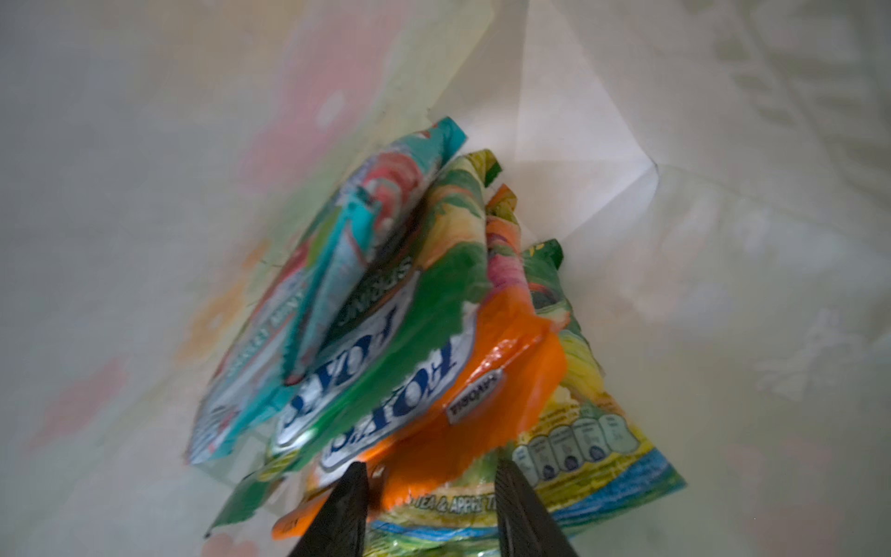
right or left: where does the yellow-green packet at (602, 435) have to go to get to the teal packet at (270, 367)?

left

In the image, to move the yellow-green packet at (602, 435) to the green packet at (386, 314), is the direction down or up?

up

Does the gripper's current heading miss the orange packet at (481, 386) by a distance exceeding 1 centimeter?

yes

Determine whether the green packet at (386, 314) lies to the right or left of the gripper in image coordinates.

left

